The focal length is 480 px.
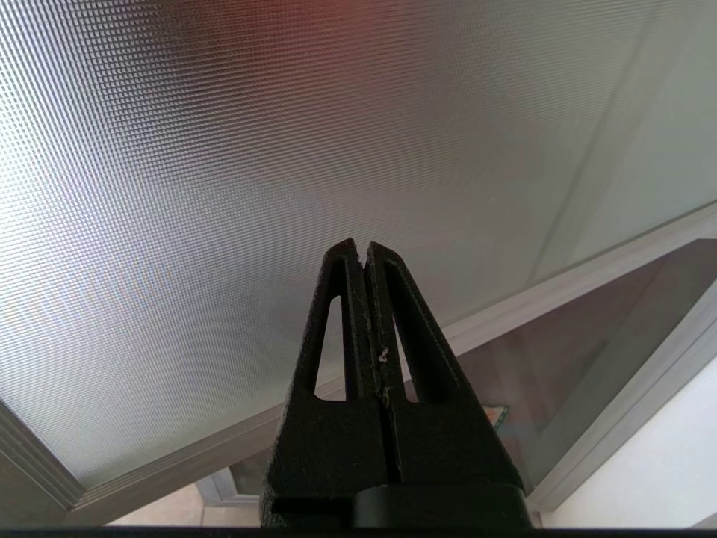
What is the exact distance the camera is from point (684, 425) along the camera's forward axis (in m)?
0.628

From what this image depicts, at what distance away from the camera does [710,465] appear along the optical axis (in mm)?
589

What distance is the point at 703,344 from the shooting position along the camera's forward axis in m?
0.559

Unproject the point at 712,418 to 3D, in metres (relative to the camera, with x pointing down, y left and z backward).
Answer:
(0.172, -0.407, -0.587)

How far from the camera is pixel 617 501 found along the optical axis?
0.766 m

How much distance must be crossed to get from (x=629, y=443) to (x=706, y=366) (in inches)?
7.94

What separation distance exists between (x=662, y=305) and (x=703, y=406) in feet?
0.576

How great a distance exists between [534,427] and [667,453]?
6.32 inches

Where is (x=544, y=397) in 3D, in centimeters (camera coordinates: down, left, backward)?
(16.7, -24.1, -64.9)

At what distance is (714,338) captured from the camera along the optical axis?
54.9 cm

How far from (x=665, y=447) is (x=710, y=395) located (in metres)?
0.115

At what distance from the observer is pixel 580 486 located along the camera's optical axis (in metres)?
0.865

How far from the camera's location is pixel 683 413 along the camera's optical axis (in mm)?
629

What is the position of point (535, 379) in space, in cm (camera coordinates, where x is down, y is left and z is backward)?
(13.7, -21.8, -61.6)

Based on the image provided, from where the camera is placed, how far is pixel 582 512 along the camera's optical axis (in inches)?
33.95

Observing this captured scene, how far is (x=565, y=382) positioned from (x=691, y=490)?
0.639ft

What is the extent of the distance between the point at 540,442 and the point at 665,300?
1.091 feet

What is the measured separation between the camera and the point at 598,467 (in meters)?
0.803
